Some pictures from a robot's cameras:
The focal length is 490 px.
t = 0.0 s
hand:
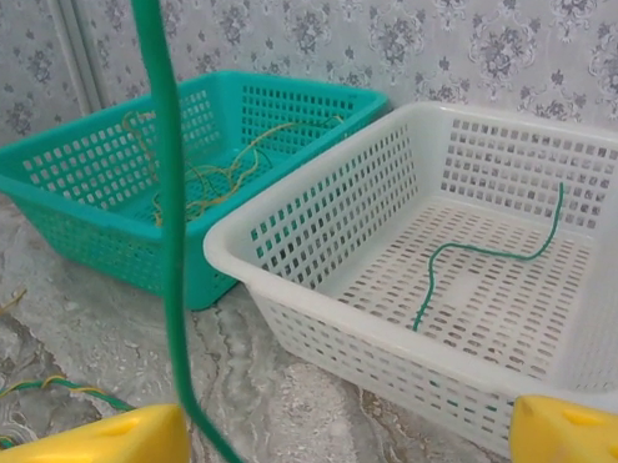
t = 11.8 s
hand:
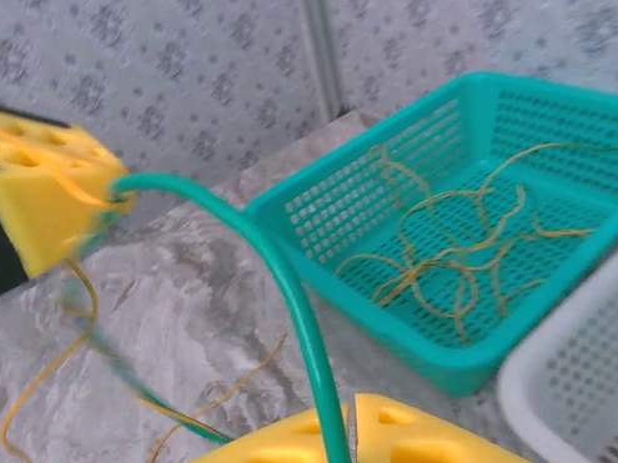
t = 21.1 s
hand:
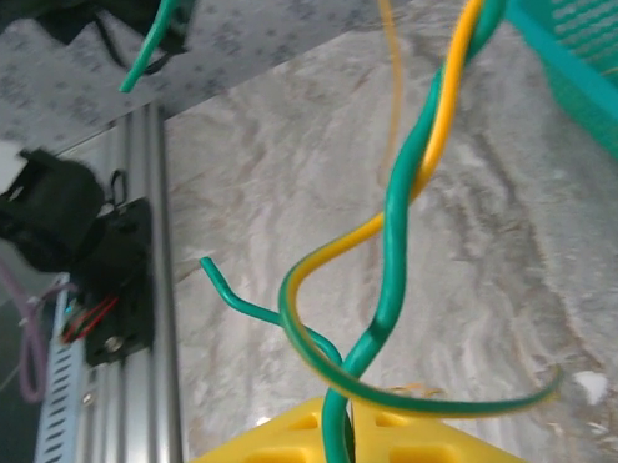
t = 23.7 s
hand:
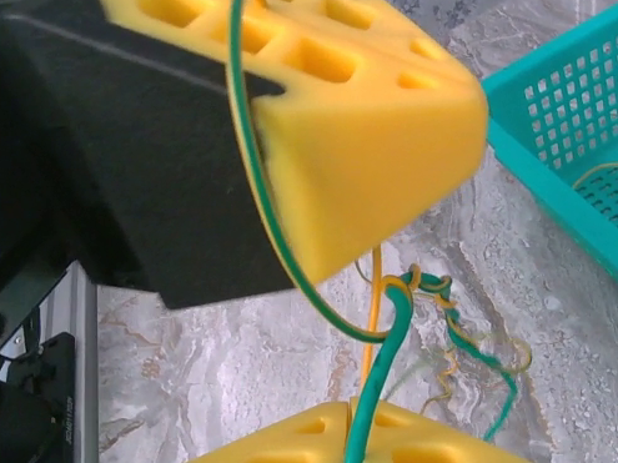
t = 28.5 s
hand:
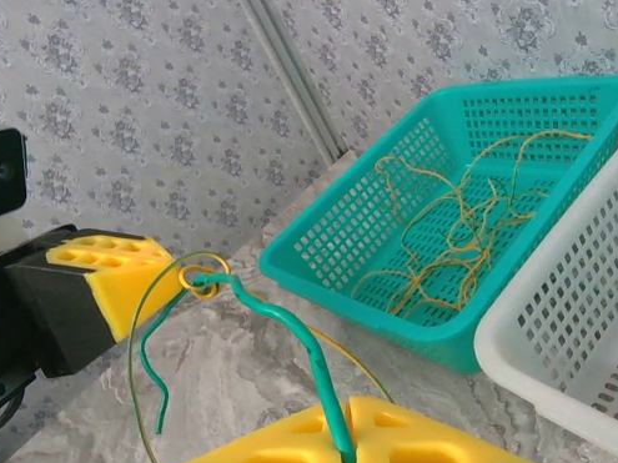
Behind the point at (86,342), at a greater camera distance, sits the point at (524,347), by nine centimetres.
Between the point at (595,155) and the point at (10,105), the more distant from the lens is the point at (10,105).
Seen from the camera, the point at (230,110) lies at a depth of eighty-one centimetres.
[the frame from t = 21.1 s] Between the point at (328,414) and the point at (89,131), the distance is seventy-seven centimetres.
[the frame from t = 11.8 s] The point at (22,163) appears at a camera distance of sixteen centimetres.
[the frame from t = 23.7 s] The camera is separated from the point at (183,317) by forty-five centimetres.
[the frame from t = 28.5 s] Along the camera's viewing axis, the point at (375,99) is seventy-six centimetres out.
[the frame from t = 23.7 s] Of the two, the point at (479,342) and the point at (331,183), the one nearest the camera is the point at (331,183).
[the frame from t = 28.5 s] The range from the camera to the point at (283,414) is forty-eight centimetres.
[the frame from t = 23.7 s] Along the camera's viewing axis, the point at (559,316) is thirty-two centimetres out.
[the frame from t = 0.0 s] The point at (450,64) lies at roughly fifty-one centimetres from the camera.
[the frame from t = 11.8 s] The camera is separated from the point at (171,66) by sixty-seven centimetres.
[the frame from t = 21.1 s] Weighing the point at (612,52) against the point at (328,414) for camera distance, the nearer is the point at (328,414).
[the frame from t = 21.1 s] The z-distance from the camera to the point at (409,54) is fifty-seven centimetres.
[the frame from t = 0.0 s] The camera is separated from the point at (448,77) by fifty-two centimetres.
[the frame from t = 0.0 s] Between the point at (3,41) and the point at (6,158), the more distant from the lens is the point at (3,41).
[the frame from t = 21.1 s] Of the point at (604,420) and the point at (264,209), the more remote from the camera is the point at (264,209).
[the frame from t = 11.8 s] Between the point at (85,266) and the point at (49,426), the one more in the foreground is the point at (49,426).
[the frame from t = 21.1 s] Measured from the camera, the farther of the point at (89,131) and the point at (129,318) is the point at (89,131).
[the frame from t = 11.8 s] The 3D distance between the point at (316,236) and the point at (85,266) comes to thirty-one centimetres.
